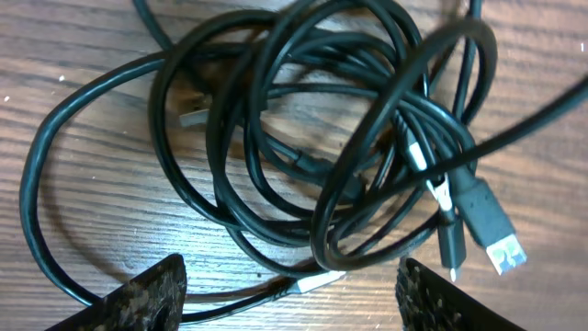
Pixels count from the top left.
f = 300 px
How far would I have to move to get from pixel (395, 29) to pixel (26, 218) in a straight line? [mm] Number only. 156
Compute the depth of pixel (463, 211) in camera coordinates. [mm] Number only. 116
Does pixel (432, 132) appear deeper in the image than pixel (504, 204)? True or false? false
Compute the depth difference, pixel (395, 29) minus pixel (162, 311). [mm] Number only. 29
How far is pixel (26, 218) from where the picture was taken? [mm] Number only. 112
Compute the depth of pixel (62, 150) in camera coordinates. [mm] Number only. 112
